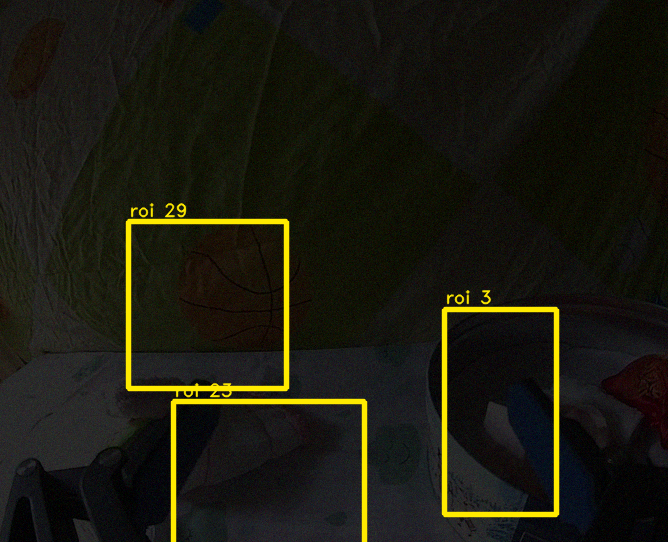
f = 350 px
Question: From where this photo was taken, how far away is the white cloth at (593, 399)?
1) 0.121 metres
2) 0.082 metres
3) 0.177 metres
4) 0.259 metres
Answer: 3) 0.177 metres

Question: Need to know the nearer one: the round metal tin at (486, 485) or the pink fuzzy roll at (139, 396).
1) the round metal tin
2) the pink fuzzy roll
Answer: 1) the round metal tin

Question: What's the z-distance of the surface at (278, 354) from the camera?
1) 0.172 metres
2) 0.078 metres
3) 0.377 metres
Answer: 3) 0.377 metres

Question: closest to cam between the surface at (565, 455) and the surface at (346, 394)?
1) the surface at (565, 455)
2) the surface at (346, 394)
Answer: 1) the surface at (565, 455)

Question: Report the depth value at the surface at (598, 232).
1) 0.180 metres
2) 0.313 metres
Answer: 2) 0.313 metres

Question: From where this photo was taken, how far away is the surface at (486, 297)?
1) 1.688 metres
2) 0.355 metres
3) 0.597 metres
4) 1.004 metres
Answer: 2) 0.355 metres

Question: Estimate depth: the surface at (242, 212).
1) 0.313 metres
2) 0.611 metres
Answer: 1) 0.313 metres

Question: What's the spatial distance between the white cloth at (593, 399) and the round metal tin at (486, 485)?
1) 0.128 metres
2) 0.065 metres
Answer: 1) 0.128 metres

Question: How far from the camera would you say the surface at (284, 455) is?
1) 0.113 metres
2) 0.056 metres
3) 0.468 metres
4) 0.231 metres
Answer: 4) 0.231 metres

